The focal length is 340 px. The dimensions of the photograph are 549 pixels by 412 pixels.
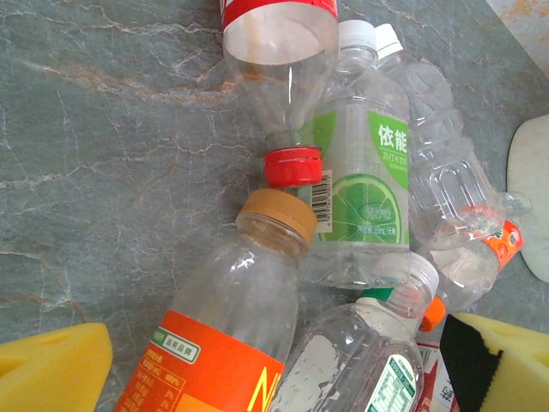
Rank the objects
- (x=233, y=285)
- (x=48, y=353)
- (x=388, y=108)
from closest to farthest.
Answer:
(x=48, y=353)
(x=233, y=285)
(x=388, y=108)

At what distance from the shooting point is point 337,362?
0.570 feet

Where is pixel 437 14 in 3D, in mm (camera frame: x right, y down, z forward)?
(170, -197, 341)

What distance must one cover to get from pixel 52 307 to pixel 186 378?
0.227ft

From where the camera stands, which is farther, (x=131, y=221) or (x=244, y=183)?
(x=244, y=183)

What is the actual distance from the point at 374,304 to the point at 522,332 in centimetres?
13.3

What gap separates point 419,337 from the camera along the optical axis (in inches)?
11.05

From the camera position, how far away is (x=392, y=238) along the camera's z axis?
7.16 inches

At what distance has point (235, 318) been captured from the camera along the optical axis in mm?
132

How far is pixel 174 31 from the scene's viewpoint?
0.596ft

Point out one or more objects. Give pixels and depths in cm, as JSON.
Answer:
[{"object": "red-capped bottle", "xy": [287, 94], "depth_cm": 17.3}, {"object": "orange-labelled bottle", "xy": [225, 330], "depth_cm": 12.7}]

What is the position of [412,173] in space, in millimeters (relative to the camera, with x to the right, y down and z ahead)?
(95, -22, 225)

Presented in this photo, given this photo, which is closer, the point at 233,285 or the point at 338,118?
the point at 233,285

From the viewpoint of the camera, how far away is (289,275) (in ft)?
0.531

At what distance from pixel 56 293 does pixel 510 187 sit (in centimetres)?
45.7

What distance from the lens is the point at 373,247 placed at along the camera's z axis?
0.175 meters

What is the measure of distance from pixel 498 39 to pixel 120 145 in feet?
1.581

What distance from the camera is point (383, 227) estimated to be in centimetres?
17.9
